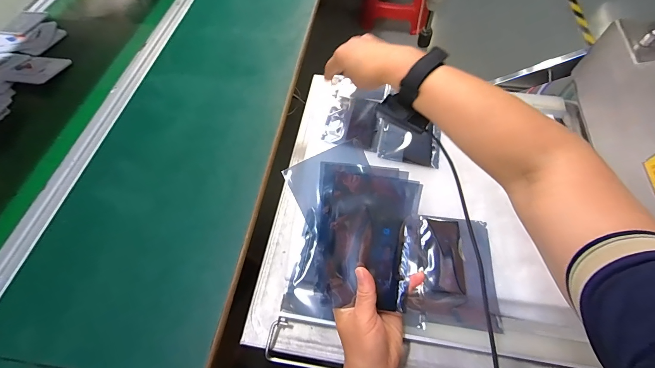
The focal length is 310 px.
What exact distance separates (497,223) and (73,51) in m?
0.868

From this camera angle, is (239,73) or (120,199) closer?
(120,199)

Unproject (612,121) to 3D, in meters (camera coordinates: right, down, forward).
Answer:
(0.398, -0.087, 0.433)

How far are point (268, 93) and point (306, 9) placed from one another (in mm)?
261

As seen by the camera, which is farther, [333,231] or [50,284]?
[50,284]

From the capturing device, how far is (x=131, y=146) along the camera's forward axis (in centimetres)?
50.9

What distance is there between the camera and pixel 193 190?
0.495 metres

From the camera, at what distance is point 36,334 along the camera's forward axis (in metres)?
0.372

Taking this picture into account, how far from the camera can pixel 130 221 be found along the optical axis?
0.458m

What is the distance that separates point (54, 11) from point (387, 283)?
1.506 meters

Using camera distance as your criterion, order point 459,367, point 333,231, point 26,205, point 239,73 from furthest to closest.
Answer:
1. point 239,73
2. point 26,205
3. point 459,367
4. point 333,231

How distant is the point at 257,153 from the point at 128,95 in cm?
27.5

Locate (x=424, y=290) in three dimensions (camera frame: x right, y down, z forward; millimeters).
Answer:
(122, 134, 389)

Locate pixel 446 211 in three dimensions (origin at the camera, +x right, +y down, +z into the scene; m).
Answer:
(0.168, 0.039, 0.438)

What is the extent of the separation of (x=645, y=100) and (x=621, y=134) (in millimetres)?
47

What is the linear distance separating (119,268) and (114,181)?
13.9 cm

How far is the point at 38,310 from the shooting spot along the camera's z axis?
387 millimetres

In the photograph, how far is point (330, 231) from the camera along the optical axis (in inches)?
13.37

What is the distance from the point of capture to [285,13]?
70.0 centimetres

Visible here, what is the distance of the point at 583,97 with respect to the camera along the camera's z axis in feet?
1.622

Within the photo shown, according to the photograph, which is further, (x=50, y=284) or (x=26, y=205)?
(x=26, y=205)

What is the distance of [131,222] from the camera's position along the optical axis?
457 millimetres

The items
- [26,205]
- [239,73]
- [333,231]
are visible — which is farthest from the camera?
[239,73]
